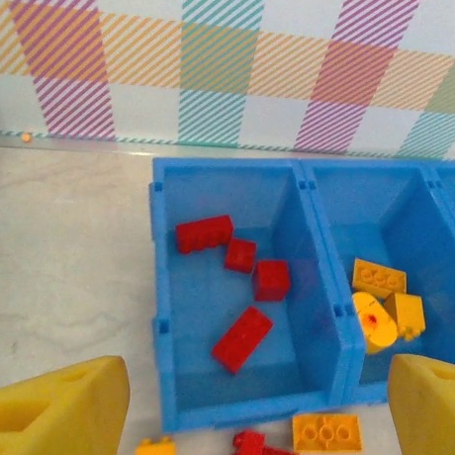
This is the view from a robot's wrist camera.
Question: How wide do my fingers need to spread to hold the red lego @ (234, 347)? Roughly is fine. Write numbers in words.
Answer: Three centimetres

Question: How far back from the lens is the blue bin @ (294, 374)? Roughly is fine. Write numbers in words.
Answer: Thirty-nine centimetres

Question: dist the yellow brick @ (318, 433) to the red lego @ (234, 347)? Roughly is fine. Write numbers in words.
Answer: Eleven centimetres

